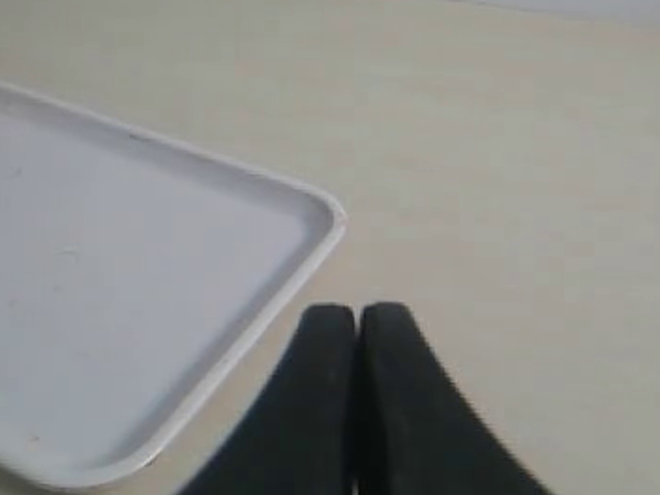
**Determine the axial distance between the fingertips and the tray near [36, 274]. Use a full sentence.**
Depth-wise, along the approach, the tray lies in front of the fingers by 25.5cm.

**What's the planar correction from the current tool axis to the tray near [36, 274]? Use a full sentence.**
The sideways and vertical offset from the gripper's axis to the tray near [36, 274] is 13.6cm left and 13.2cm down.

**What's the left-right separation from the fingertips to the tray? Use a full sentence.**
The horizontal offset in the image from the tool tip to the tray is 13.6cm left.

